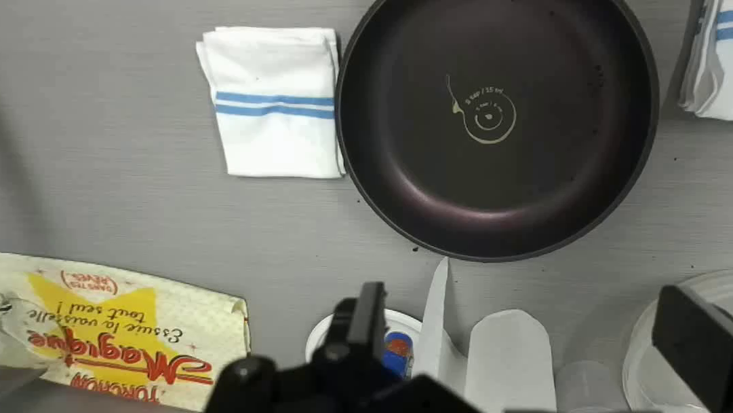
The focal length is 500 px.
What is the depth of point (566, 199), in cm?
55.3
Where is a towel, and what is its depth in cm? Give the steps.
Pixel: (269, 66)
Edge pixels: (265, 28), (273, 175)
Apparent size = √((273 - 265)² + (175 - 28)²) = 147 px
Actual size ≈ 16.2 cm
Distance from the camera = focal length × actual size / apparent size = 500 × 16.2 / 147 = 55.1 cm
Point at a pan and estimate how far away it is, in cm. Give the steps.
Pixel: (498, 90)
Edge pixels: (338, 130), (654, 130)
Apparent size = 654 - 338 = 316 px
Actual size ≈ 30.8 cm
Distance from the camera = focal length × actual size / apparent size = 500 × 30.8 / 316 = 48.7 cm
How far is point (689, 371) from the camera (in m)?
0.142
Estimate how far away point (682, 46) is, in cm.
47.4
